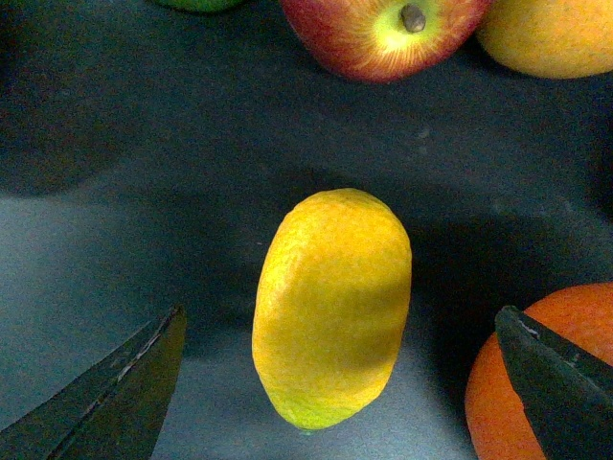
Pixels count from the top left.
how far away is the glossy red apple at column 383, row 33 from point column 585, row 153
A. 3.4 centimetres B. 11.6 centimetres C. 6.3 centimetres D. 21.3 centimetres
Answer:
B. 11.6 centimetres
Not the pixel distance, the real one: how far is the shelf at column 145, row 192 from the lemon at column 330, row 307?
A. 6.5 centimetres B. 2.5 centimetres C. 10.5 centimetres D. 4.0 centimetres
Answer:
C. 10.5 centimetres
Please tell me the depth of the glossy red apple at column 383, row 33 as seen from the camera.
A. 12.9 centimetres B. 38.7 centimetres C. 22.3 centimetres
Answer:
A. 12.9 centimetres
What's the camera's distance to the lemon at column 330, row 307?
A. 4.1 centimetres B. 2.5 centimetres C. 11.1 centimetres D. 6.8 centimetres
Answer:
C. 11.1 centimetres
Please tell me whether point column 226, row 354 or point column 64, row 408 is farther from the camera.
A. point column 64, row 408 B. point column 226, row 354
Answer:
B. point column 226, row 354
